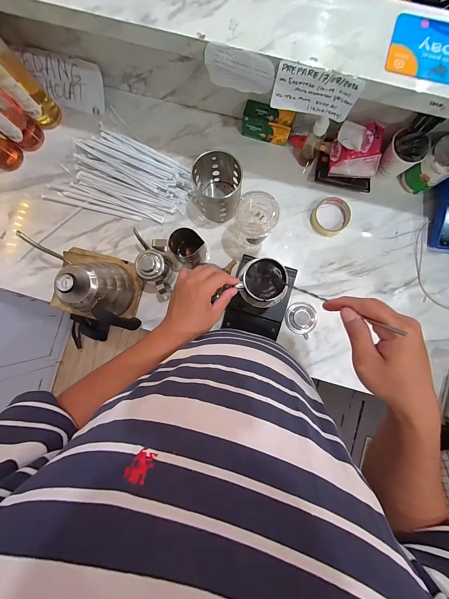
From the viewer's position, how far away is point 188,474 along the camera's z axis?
174mm

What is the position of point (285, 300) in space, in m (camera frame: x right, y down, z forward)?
(0.139, 0.002, 0.559)

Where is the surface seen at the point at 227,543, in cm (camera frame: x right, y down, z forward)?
(0.2, 14.0, 14.3)

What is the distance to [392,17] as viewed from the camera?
1.166 feet

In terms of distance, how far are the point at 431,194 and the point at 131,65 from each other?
74.4cm

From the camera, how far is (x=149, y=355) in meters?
0.367

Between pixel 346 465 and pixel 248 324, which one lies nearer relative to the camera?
pixel 346 465

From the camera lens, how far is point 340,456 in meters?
0.236

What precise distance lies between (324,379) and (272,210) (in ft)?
1.284

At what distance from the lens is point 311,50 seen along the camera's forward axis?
35.8 cm

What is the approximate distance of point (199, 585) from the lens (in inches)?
4.94

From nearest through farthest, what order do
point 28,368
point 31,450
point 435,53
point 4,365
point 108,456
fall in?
1. point 108,456
2. point 31,450
3. point 435,53
4. point 4,365
5. point 28,368

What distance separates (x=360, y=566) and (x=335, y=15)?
2.027ft

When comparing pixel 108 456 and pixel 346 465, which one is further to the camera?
pixel 346 465

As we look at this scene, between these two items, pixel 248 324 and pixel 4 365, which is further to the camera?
pixel 4 365

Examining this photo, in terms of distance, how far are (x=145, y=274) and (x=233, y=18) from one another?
1.404 feet

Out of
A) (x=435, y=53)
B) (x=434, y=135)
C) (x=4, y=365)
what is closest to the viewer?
(x=435, y=53)

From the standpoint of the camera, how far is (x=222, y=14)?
1.198ft

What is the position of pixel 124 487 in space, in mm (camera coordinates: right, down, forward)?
(-64, 120, 158)

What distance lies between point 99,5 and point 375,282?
698 mm

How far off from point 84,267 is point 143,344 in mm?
238

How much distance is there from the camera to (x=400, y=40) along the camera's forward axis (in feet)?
1.168

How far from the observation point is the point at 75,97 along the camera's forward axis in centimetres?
61.9
